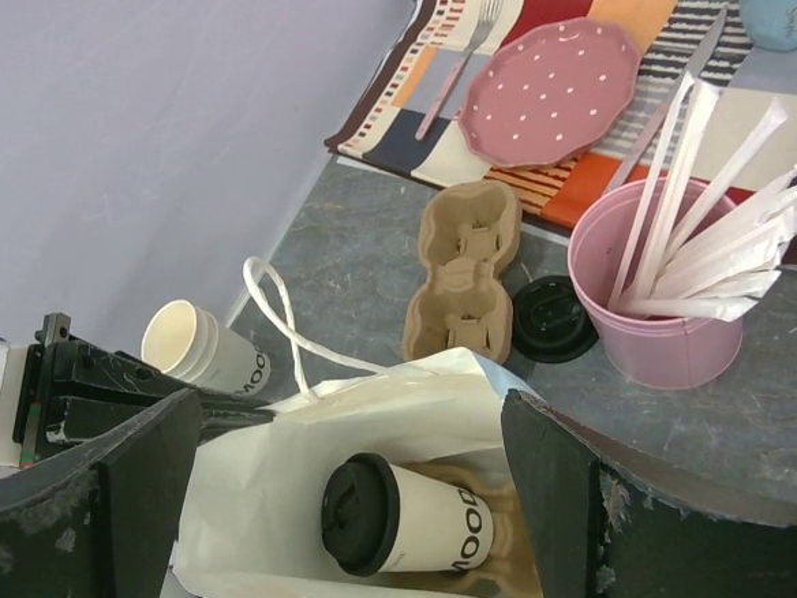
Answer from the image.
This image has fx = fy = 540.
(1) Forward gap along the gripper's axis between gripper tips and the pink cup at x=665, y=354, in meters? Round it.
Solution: 0.14 meters
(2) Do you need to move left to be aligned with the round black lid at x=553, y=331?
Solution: No
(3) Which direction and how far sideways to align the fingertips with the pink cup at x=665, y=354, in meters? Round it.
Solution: Right by 0.22 meters
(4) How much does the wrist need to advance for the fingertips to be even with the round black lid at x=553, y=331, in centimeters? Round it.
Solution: 24 centimeters
